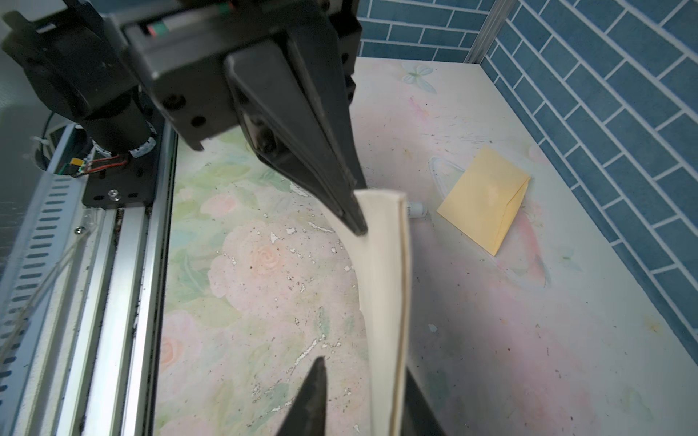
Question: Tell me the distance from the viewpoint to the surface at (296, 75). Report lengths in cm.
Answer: 10.1

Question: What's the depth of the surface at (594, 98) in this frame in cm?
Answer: 47.4

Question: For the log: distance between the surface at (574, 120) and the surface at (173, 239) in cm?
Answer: 74.6

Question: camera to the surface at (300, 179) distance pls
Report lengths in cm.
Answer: 13.0

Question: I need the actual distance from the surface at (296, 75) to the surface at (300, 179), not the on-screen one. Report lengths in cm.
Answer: 4.5

